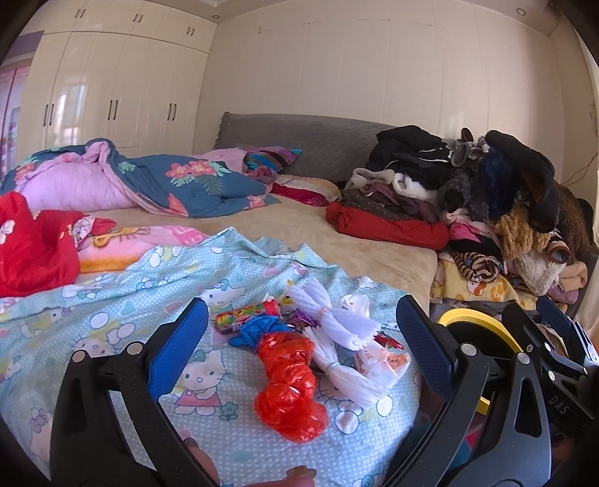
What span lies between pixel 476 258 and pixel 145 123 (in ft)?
10.257

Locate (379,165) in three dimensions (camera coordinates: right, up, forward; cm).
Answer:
(40.9, 37.0, 108.4)

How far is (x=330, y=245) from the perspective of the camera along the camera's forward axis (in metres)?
0.760

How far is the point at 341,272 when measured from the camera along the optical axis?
1.762ft

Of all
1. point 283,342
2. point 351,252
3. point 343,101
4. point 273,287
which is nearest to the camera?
point 283,342

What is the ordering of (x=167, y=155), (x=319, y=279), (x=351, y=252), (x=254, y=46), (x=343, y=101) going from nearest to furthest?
(x=319, y=279) → (x=351, y=252) → (x=167, y=155) → (x=343, y=101) → (x=254, y=46)

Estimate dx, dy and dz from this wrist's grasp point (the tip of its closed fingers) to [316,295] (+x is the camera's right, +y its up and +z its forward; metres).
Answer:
(0.027, -0.051, 0.212)

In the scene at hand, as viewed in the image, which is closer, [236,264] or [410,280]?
[236,264]

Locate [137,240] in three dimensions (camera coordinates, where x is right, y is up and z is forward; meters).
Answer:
(-0.365, -0.005, 0.430)

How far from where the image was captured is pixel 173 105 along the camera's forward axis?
220.0 cm

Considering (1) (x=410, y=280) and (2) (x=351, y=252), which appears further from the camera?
(2) (x=351, y=252)

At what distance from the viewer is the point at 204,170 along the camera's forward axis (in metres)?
0.923

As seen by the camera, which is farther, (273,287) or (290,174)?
(290,174)

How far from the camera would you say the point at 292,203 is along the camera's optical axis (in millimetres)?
1267

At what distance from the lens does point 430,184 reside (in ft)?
3.029

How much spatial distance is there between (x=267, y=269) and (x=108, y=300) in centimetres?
33.6

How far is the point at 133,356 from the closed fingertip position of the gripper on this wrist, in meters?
0.094

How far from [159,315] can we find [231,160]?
48.84 inches

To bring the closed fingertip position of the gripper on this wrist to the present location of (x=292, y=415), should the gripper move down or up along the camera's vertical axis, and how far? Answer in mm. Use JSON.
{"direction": "down", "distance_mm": 136}

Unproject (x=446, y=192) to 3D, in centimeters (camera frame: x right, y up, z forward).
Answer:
(62.8, 19.5, 82.4)

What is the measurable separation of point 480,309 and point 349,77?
1.900 m

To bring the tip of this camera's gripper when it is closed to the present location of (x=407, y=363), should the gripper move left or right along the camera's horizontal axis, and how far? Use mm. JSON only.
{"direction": "right", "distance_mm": 141}

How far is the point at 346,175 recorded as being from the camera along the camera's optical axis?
61.12 inches

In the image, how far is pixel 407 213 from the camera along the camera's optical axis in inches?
38.10

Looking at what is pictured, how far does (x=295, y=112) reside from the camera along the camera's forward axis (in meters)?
1.897

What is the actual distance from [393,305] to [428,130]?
61.66 inches

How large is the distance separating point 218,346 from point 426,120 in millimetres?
1858
